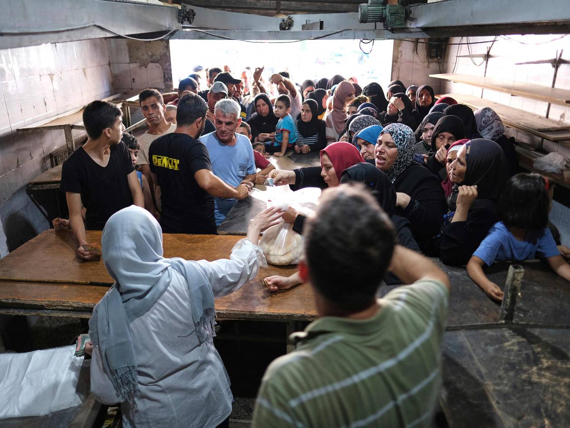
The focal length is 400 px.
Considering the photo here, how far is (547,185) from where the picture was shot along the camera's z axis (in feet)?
8.62

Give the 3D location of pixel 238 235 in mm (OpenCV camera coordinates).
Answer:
(-350, 158, 3012)

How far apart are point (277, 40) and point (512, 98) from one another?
3850 mm

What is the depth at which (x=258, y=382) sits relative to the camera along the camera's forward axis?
3.11 m

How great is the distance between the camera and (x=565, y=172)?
4.48 meters

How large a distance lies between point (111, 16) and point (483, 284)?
3203 millimetres

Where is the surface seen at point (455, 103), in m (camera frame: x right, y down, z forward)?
(2.48, -1.61, 5.78)

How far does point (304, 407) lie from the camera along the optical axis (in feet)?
2.63

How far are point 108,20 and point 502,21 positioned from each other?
9.30ft

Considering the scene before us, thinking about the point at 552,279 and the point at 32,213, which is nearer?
the point at 552,279

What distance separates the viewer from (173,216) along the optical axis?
10.5 feet

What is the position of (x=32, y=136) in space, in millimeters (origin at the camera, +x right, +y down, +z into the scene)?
(-3119, -955, 4998)

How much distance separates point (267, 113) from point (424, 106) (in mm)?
2462

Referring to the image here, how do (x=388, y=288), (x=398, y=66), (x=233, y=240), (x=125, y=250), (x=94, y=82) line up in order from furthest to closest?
1. (x=398, y=66)
2. (x=94, y=82)
3. (x=233, y=240)
4. (x=388, y=288)
5. (x=125, y=250)

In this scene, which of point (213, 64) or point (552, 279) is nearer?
point (552, 279)

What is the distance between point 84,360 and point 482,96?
7.81m

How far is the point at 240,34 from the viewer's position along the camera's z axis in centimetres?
544

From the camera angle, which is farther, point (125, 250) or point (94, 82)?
point (94, 82)

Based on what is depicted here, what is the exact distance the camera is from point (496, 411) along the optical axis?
1349 millimetres

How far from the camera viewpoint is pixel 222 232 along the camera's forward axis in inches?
121

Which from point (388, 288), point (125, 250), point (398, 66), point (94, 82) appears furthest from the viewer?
point (398, 66)

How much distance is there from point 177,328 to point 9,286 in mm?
1399

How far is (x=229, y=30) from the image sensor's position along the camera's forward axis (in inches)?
222
